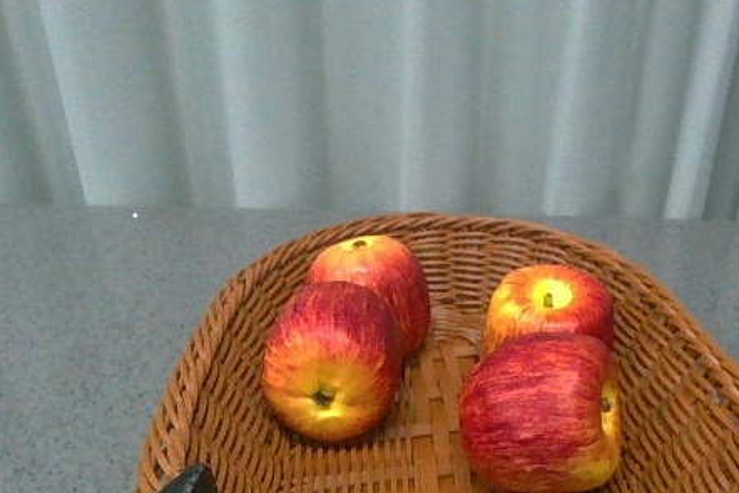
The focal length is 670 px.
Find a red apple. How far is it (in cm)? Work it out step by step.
Pixel: (377, 261)
Endpoints: (333, 245), (429, 318)
Apparent size = √((429 − 333)² + (318 − 245)²) = 121 px
Real size ≈ 6.7 cm
Depth = focal length × real size ÷ apparent size = 670 × 6.7 ÷ 121 = 37.1 cm
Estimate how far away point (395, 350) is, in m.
0.314
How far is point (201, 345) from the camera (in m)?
0.303
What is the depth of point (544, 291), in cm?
33.0
